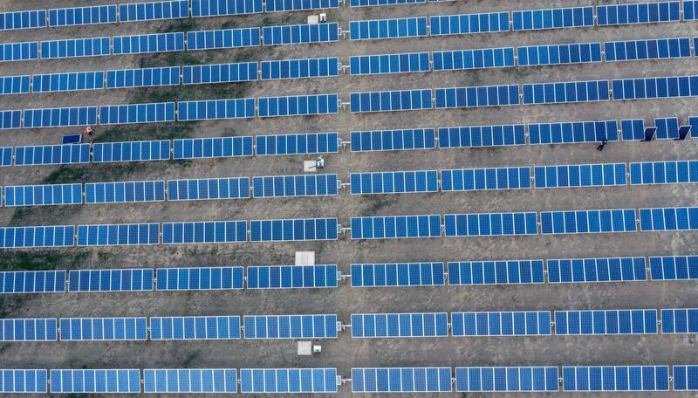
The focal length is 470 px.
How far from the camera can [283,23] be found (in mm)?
39156

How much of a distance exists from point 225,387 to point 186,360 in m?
3.66

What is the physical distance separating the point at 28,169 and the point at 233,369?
23.4 meters

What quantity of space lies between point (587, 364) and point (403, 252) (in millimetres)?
15042

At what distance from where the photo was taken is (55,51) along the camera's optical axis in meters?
39.8

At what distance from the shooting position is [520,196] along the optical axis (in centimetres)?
3506

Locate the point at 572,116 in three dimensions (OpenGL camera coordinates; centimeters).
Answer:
(1720, 634, -3594)

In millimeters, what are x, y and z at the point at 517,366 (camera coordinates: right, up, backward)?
(11994, -11870, -33219)

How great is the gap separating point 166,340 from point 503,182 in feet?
91.5

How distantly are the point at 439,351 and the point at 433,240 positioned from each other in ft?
26.3

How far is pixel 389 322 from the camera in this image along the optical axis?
111 feet

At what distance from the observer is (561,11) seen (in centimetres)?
3716

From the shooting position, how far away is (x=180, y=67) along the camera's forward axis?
1524 inches

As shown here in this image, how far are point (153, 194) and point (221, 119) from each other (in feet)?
25.9

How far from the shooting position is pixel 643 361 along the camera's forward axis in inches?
1291

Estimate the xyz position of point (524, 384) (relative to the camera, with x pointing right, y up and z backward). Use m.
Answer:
(12.31, -12.99, -32.75)

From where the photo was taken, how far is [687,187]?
34281mm

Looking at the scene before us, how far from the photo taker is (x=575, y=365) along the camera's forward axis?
108ft
